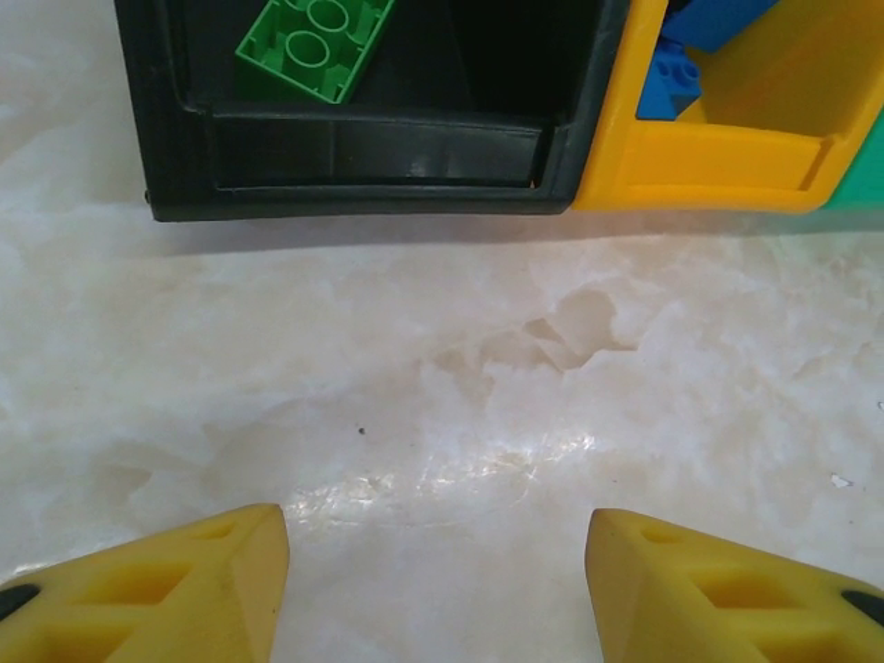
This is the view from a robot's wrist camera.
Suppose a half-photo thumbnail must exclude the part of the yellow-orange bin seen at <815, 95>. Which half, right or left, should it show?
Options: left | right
left
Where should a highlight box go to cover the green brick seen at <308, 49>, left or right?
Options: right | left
left
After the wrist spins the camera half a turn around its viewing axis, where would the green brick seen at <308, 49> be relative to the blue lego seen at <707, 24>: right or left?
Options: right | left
right
